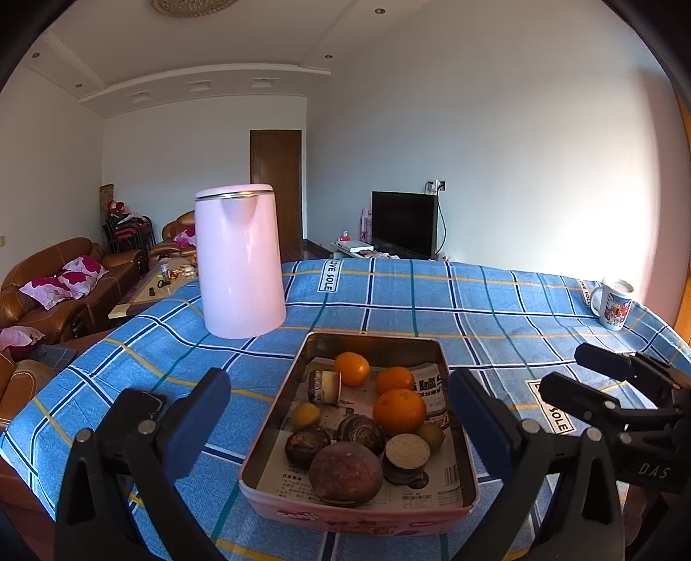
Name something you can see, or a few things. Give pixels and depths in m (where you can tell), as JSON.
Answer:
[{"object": "printed mug", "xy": [613, 302]}, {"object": "pink tin tray", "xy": [370, 341], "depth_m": 0.291}, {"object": "tall pink kettle", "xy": [240, 268], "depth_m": 0.338}, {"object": "big brown round fruit", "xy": [346, 473], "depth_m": 0.134}]

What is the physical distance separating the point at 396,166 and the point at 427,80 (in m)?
0.84

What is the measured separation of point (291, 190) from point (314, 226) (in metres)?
0.79

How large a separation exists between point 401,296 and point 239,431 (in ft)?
1.15

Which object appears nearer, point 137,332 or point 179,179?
point 137,332

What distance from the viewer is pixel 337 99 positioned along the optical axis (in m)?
2.73

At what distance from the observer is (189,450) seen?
66mm

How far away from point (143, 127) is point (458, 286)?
15.450 ft

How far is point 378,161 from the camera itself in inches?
89.95

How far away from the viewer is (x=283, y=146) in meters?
3.86

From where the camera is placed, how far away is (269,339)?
1.195 ft

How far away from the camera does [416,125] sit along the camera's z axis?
1720 mm

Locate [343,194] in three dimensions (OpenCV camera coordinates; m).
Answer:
(0.069, -1.231, 3.071)

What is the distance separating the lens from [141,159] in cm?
283.4

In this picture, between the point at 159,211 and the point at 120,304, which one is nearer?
the point at 120,304

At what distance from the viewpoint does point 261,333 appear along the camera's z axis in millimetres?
375

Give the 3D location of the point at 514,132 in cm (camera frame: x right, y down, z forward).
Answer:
(98.8, -91.3, 102.1)

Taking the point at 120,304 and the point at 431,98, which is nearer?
the point at 120,304
